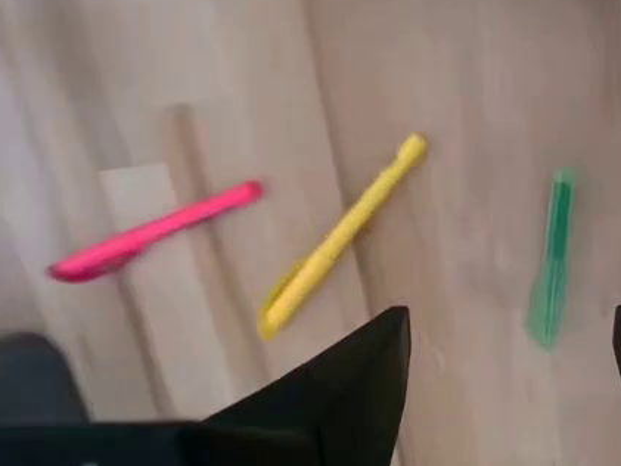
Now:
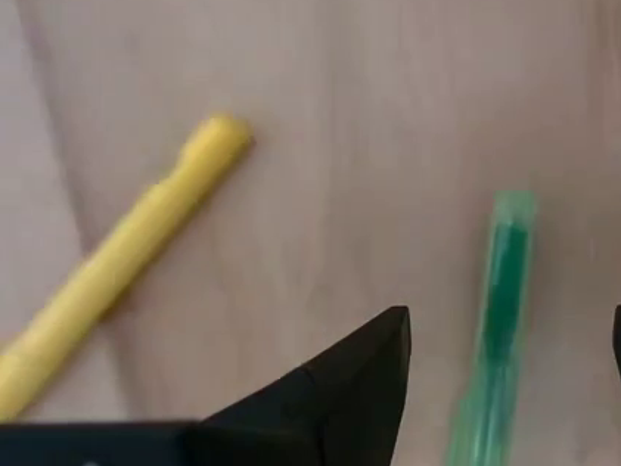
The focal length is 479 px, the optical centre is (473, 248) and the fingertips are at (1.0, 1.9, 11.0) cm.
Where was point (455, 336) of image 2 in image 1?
[533, 244]
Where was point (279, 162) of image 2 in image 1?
[443, 153]
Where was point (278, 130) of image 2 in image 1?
[442, 137]
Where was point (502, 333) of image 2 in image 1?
[559, 242]
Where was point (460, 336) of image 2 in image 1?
[536, 242]
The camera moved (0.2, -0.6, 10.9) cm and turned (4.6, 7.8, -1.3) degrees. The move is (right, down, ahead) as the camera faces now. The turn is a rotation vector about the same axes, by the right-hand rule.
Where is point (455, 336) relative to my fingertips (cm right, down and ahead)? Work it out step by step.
In image 1: (533, 244)
Lens distortion: small
Without the rotation = (533, 244) rotated by (-4.6, -7.8, 1.3) degrees = (467, 283)
Shift in y = 283 − 336 = -53 px
Pixels from centre = 283 − 248 = 35 px
Depth = (focal length × move down − pixels from centre × move ahead) / shift = (479 × (-0.6) − 35 × 10.9) / (-53) = (-287.4 − 381.5) / (-53) = -668.9 / (-53) = 12.6 cm
Right of the camera = (x − centre x) × depth / focal length = (455 − 473) × 12.6 / 479 = -0.5 cm
Down from the camera = (y − centre y) × depth / focal length = (336 − 248) × 12.6 / 479 = 2.3 cm
From the fingertips = (right, down, depth) − fingertips = (-0.5, 2.3, 12.6) − (1.0, 1.9, 11.0) = (-1.5, 0.4, 1.6) cm
Between the fingers? maybe
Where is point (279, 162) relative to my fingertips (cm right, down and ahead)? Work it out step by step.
In image 1: (443, 153)
Lens distortion: small
Without the rotation = (443, 153) rotated by (-4.6, -7.8, 1.3) degrees = (379, 190)
Shift in x = 379 − 279 = 100 px
Pixels from centre = 379 − 473 = -94 px
Depth = (focal length × move right − pixels from centre × move ahead) / shift = (479 × 0.2 − (-94) × 10.9) / 100 = (95.8 − (-1024.6)) / 100 = 1120.4 / 100 = 11.2 cm
Right of the camera = (x − centre x) × depth / focal length = (279 − 473) × 11.2 / 479 = -4.5 cm
Down from the camera = (y − centre y) × depth / focal length = (162 − 248) × 11.2 / 479 = -2.0 cm
From the fingertips = (right, down, depth) − fingertips = (-4.5, -2.0, 11.2) − (1.0, 1.9, 11.0) = (-5.5, -3.9, 0.2) cm
Between the fingers? no
